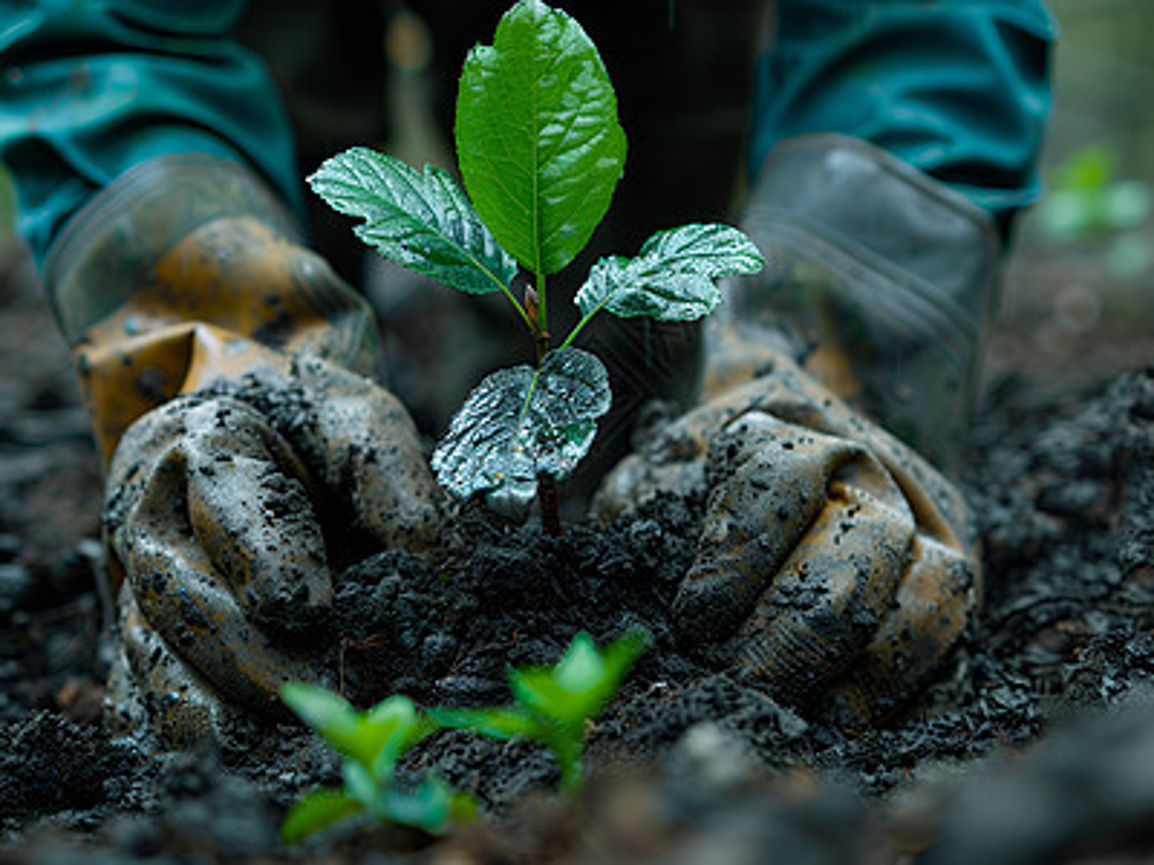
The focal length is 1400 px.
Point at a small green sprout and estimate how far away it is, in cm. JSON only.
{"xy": [555, 702], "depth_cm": 39.0}
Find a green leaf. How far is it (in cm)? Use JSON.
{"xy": [416, 220], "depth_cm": 48.6}
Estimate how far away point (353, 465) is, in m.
0.552
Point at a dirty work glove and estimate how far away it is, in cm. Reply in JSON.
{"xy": [226, 439], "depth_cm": 53.2}
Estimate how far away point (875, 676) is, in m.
0.517
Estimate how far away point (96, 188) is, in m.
0.684
